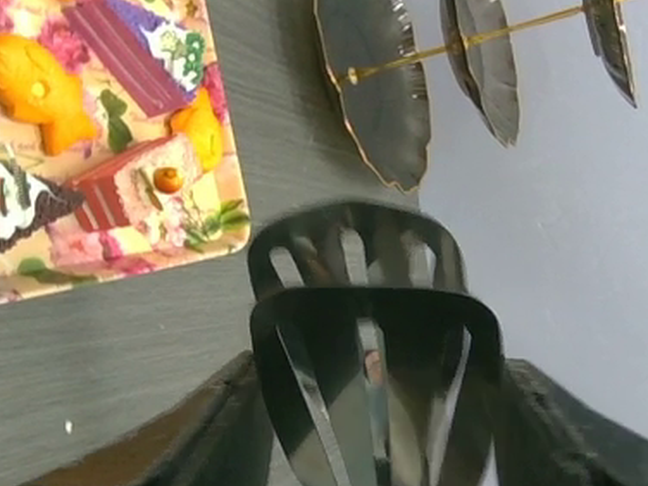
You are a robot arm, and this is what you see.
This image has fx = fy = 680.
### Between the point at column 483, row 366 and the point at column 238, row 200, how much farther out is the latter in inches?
about 12.5 in

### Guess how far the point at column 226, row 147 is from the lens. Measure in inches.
about 17.8 in

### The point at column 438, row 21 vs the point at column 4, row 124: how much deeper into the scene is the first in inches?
about 20.5 in

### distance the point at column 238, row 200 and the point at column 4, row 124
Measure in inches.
about 6.3 in

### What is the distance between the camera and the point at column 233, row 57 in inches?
about 19.8 in

